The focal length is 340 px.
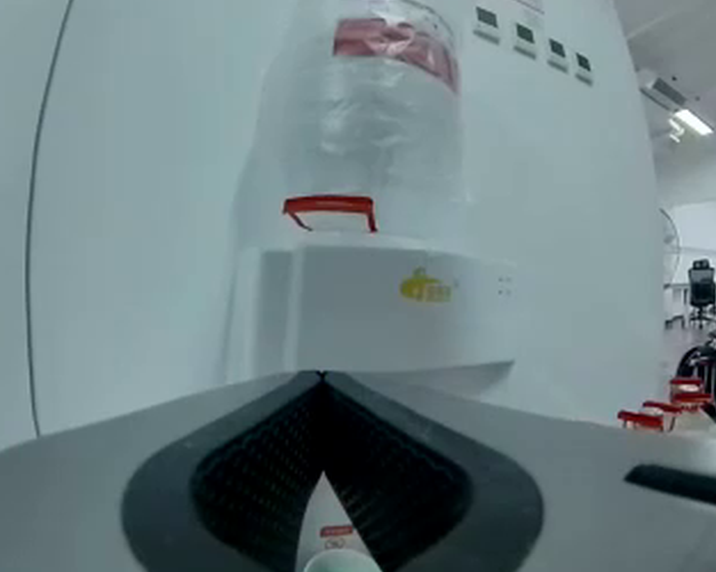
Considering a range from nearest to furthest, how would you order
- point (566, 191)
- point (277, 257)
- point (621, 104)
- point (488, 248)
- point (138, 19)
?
point (277, 257) → point (138, 19) → point (488, 248) → point (566, 191) → point (621, 104)

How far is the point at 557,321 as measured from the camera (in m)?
0.801

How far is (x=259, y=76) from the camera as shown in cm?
51.8

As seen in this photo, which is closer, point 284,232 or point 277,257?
point 277,257

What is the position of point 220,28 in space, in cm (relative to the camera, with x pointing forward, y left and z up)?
(48.4, 25.3, 46.3)

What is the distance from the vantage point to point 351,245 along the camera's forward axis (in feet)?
0.947

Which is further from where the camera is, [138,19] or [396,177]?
[138,19]

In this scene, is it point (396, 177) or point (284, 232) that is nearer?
point (396, 177)

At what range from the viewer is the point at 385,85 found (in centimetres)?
34.3

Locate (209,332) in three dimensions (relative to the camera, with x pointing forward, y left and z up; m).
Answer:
(0.516, 0.228, -0.079)

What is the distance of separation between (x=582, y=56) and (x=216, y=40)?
3.772 feet

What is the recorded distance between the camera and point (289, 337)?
0.275 meters

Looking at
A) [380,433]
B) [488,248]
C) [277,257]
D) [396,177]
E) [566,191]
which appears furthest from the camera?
[566,191]

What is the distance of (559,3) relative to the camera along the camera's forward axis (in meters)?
0.854

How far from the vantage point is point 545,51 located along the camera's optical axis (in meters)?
0.807

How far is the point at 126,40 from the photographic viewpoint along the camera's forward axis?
42.4 cm

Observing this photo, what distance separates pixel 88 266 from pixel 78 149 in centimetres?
19.1

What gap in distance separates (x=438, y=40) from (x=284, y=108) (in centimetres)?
22.3

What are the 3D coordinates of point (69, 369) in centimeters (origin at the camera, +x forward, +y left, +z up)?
(43.8, 43.1, -15.2)

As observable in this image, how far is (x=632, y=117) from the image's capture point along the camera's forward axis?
0.986m

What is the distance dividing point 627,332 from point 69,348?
4.385 ft

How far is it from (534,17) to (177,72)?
3.424 ft

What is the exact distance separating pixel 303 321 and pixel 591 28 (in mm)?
1477
